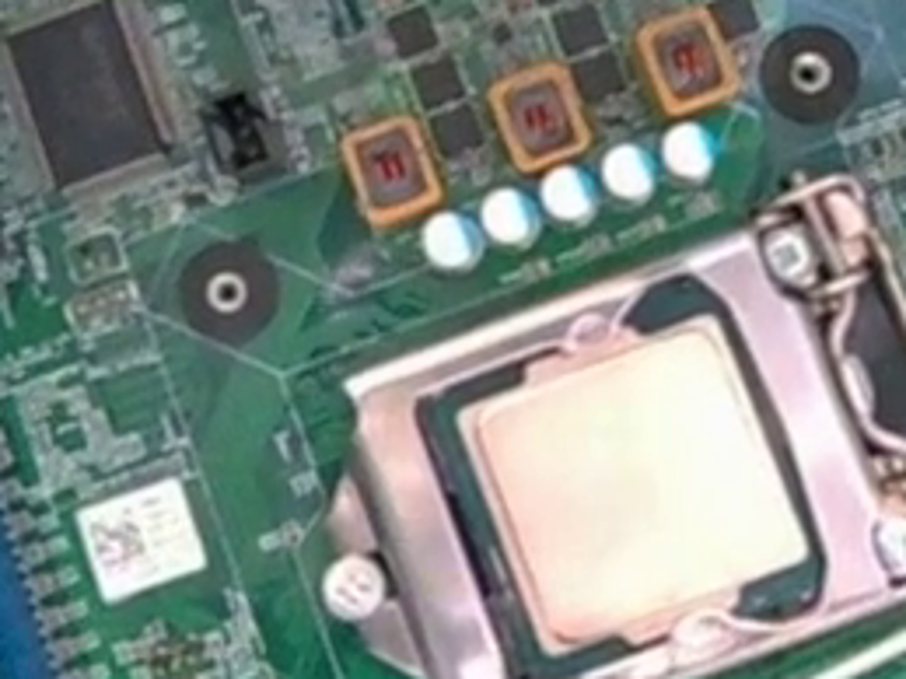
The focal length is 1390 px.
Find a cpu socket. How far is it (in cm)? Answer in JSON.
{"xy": [627, 491], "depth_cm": 16.0}
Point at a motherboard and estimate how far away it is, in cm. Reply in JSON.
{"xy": [571, 162], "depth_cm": 16.6}
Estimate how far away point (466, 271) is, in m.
0.168
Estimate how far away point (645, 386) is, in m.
0.161
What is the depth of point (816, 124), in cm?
16.9
